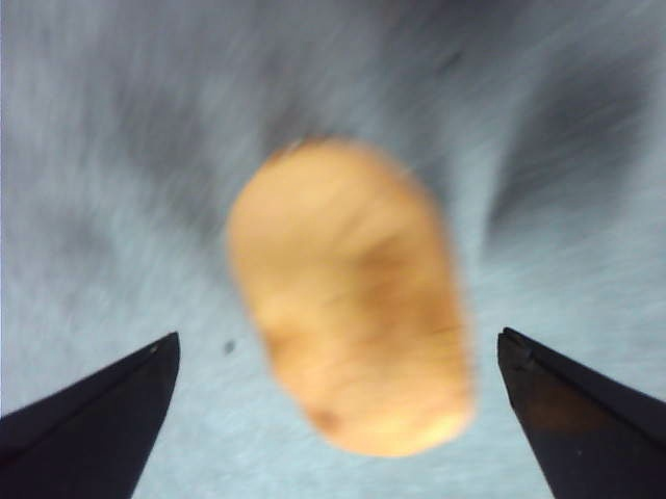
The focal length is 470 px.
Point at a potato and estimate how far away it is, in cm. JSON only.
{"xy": [340, 259], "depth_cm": 11.0}
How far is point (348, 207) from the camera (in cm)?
11.2
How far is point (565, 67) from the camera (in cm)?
15.6
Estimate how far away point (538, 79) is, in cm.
15.7
